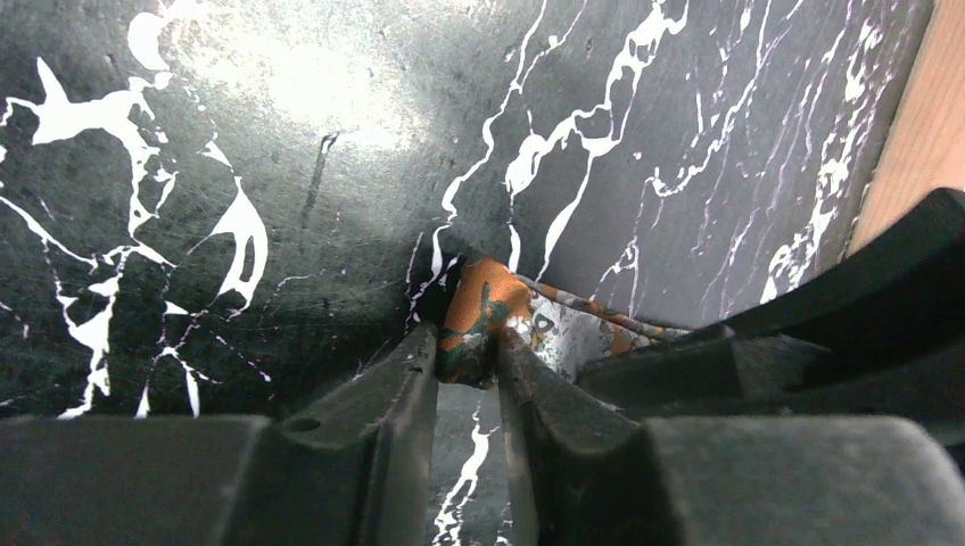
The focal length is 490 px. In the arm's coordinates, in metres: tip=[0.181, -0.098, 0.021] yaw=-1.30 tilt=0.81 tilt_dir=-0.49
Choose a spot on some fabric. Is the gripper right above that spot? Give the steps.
Fabric: at (577, 332)
Spot straight below the gripper: (465, 336)
Gap right in the image ≈ 0.049 m
Gap up in the image ≈ -0.013 m
Image right, in the arm's axes = (cos(yaw), sin(yaw)) = (cos(-1.30), sin(-1.30)) = (0.267, -0.964)
Image up, in the arm's axes = (-sin(yaw), cos(yaw)) = (0.964, 0.267)
Move = gap right · image right + gap up · image up = 0.049 · (0.267, -0.964) + (-0.013) · (0.964, 0.267) = (0.001, -0.051) m
New position = tip + move = (0.181, -0.098) + (0.001, -0.051) = (0.182, -0.149) m
Length of the move = √(0.001² + (-0.051)²) = 0.051 m
Lined up (within 0.02 m)? 0.051 ≥ 0.02, so no
